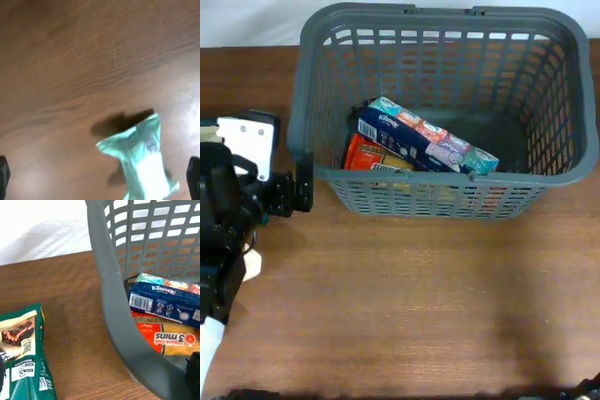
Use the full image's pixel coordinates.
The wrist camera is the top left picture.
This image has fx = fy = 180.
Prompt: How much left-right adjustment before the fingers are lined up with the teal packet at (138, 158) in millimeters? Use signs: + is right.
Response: 45

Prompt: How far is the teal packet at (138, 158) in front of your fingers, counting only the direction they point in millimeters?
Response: 88

